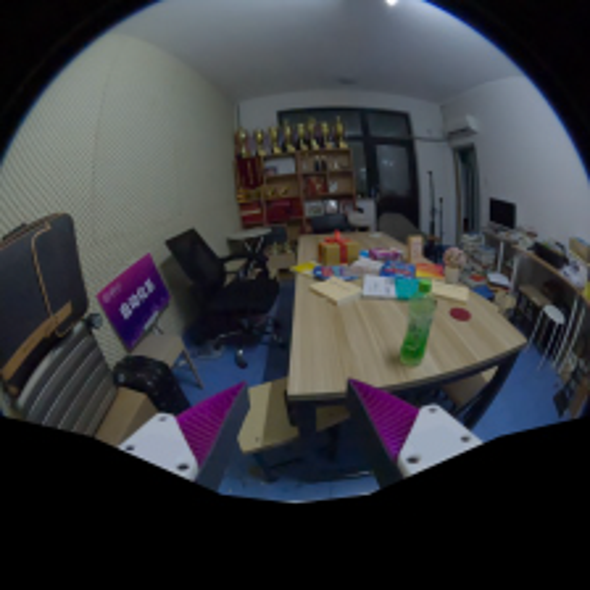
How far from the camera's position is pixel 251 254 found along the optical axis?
1884mm

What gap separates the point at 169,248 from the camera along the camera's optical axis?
1.362 m

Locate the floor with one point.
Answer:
(304, 454)

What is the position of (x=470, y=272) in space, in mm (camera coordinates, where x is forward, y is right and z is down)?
(2158, 2080, -253)

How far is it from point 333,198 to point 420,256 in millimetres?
2480

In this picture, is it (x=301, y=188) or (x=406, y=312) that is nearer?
(x=406, y=312)

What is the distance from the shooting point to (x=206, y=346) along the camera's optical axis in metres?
1.848

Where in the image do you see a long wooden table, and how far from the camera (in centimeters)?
(338, 338), 66.1 centimeters

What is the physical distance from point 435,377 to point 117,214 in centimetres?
170.6

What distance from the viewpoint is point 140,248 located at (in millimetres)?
1307

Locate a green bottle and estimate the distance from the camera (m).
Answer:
[417,327], 0.468 m

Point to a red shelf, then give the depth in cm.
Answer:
(298, 175), 309.5 cm

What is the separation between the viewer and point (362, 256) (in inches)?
50.54

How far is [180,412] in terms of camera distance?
94.4 centimetres

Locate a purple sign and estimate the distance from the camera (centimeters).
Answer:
(135, 301), 121.1 centimeters

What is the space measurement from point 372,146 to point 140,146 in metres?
3.311

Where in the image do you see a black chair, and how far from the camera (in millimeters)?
(212, 283), 1701 millimeters

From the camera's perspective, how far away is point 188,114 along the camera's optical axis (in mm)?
1554

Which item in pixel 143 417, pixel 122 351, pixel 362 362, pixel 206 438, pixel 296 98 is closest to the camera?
pixel 206 438

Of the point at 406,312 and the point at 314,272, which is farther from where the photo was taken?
the point at 314,272

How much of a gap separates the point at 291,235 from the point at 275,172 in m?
1.048

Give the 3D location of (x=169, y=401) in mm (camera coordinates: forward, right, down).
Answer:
(879, -599, 511)

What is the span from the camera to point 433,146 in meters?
2.829
